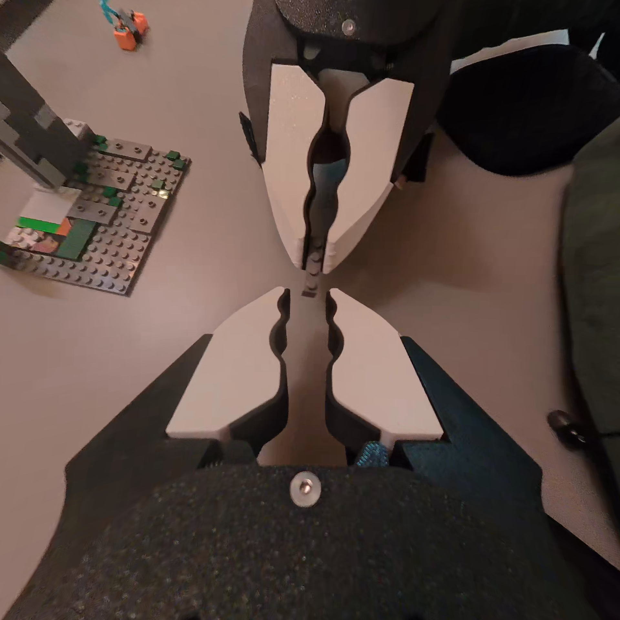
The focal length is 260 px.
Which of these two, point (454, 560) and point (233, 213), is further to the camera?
point (233, 213)

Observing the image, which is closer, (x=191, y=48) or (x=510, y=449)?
(x=510, y=449)

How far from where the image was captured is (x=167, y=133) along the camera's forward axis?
232 mm

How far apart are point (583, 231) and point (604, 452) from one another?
149mm

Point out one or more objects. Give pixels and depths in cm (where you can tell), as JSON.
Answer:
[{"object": "black mesh chair seat", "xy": [523, 110]}, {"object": "grey brick tower", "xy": [36, 134], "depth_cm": 17.9}, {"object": "pale table", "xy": [208, 100], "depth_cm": 24.6}, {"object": "dark grey studded baseplate", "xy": [110, 241], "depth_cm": 19.3}, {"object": "small orange assembly", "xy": [130, 32], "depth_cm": 25.7}]

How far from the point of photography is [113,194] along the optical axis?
0.20 metres

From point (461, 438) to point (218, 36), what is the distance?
16.06 inches

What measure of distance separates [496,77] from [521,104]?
0.128 feet

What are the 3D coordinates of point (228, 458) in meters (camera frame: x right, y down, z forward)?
(-0.018, 0.032, 0.057)

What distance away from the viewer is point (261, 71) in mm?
119

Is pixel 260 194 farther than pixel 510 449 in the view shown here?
Yes

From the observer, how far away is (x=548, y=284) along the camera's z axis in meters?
0.20

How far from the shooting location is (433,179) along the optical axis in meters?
0.23

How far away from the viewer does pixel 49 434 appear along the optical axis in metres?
0.15

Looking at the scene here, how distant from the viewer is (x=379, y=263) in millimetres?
200

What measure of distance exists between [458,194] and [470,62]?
0.584 ft

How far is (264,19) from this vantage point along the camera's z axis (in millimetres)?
115

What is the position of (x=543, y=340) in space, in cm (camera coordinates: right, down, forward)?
(16.7, 2.2, 18.5)
